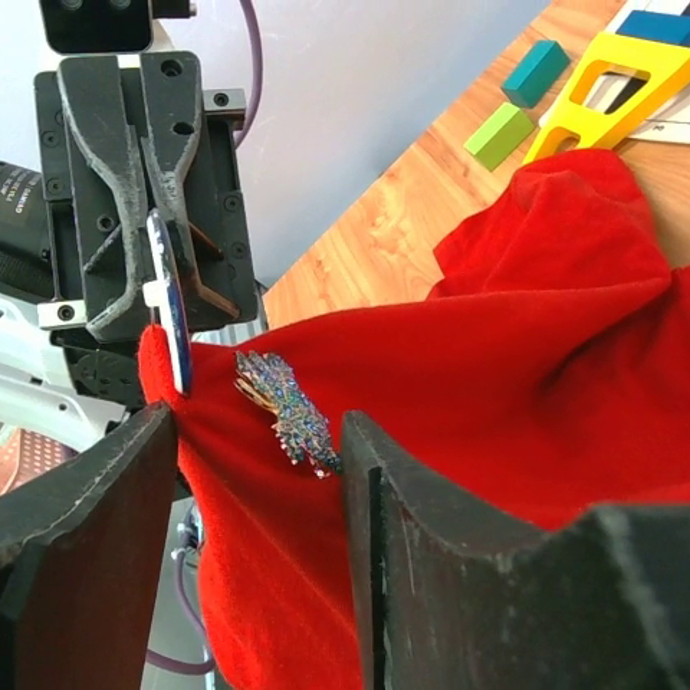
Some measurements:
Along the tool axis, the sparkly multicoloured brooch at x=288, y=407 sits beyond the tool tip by 1 cm.
